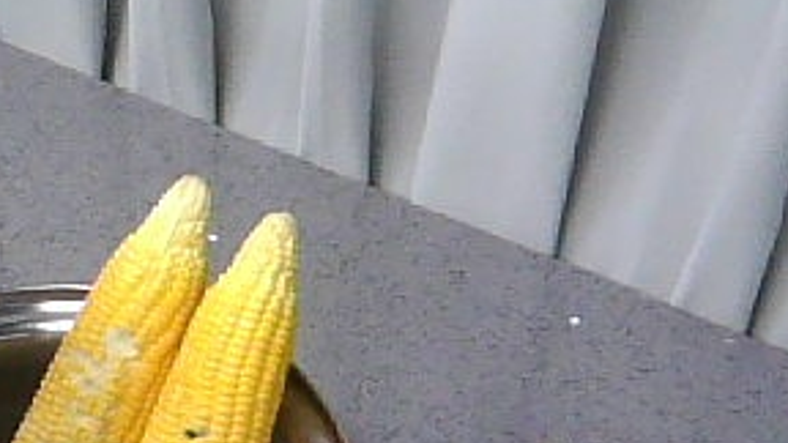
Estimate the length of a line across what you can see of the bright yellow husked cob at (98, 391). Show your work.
Physical span ≈ 4.4 cm
Endpoints: (48, 371), (150, 412)
Span in the image = sqrt((150 - 48)^2 + (412 - 371)^2) = 110 px
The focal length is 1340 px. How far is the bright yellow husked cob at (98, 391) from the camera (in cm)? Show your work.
Distance = focal length * physical span / span in the image = 1340 * 4.4 / 110 = 53.6 cm
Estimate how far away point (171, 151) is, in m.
0.878
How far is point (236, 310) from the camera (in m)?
0.511
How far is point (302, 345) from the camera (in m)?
0.748
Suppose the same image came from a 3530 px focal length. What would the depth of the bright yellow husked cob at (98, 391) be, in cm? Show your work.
Distance = focal length * physical span / span in the image = 3530 * 4.4 / 110 = 141.2 cm
